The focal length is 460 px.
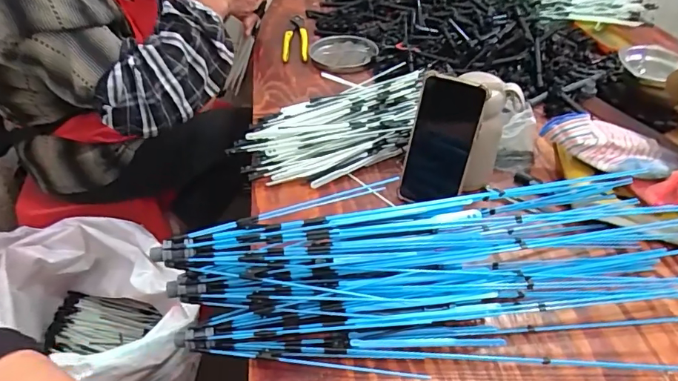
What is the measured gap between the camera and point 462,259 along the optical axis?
1.439 ft

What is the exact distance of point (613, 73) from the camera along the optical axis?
32.84 inches

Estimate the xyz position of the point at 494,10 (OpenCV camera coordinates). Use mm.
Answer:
(304, -352, 883)

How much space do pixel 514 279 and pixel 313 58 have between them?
0.584m

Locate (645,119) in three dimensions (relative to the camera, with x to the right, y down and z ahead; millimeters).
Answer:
(484, -112, 722)

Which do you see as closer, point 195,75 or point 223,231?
point 223,231

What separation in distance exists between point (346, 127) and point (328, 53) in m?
0.305

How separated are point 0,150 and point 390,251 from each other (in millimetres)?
831

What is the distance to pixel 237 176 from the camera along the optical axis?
102.8 cm

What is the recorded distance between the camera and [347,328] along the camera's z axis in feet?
1.411

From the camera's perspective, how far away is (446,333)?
440 millimetres

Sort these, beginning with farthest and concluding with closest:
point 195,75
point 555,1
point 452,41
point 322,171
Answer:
point 555,1
point 452,41
point 195,75
point 322,171

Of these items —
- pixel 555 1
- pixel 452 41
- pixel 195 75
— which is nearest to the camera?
pixel 195 75

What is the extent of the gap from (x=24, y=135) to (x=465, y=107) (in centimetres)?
78.0

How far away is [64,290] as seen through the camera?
1.026 meters

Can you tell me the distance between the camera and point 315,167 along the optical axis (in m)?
0.619

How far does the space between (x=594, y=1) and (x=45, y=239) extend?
1264 mm

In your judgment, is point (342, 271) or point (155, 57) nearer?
point (342, 271)

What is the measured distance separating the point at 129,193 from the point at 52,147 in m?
0.212

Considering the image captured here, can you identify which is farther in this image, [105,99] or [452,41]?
[452,41]

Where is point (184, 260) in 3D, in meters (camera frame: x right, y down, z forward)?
(-0.134, 0.060, 0.399)

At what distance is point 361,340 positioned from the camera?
42.8cm

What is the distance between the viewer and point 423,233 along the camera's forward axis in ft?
1.422
